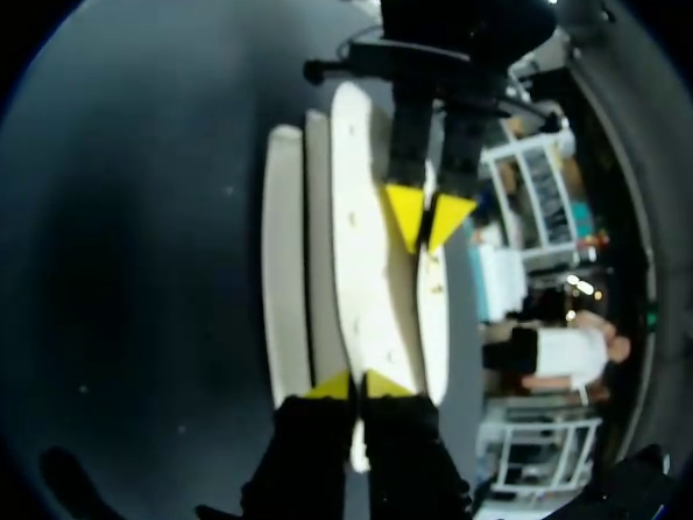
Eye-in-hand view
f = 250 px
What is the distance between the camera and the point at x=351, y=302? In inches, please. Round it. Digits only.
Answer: 4
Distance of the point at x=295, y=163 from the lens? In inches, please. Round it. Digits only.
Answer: 6
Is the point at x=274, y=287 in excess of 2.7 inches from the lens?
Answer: Yes
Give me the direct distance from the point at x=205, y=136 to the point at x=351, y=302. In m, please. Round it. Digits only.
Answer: 0.13
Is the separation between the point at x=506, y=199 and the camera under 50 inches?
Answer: No
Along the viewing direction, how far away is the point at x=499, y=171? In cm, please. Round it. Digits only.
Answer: 220
